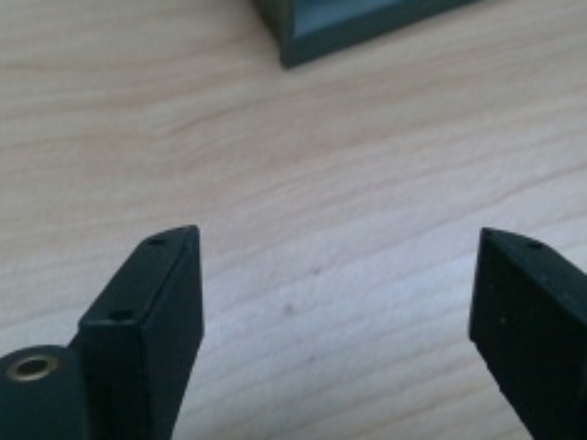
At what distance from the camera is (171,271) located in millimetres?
83

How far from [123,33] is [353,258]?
119mm

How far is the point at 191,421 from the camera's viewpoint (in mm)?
128

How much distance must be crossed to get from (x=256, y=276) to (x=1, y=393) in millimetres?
92

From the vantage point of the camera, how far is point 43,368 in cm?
6.6

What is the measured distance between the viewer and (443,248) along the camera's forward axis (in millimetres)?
156

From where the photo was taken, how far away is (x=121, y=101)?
7.09 inches

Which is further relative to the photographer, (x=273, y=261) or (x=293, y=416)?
(x=273, y=261)

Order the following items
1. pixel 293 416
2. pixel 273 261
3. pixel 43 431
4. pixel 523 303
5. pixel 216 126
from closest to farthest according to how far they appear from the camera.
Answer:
pixel 43 431 < pixel 523 303 < pixel 293 416 < pixel 273 261 < pixel 216 126

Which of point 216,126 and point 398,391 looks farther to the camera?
point 216,126

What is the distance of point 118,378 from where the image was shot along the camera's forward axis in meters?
0.07

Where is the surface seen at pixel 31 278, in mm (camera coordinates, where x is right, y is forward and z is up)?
(-71, 145, -16)

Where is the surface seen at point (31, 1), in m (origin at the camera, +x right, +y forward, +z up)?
(-0.099, 0.206, 0.083)

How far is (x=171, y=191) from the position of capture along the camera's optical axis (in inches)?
6.37

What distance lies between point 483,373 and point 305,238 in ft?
0.19

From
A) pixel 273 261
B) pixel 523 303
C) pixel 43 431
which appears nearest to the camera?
pixel 43 431

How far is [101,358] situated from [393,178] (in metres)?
0.12

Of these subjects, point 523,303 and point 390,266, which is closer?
point 523,303

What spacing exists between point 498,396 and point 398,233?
51 millimetres

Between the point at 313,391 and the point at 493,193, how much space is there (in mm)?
83

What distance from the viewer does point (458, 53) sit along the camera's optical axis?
0.20 metres

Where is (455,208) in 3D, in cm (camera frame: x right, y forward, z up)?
(4.9, 16.3, 0.3)

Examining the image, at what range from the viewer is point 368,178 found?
168 millimetres
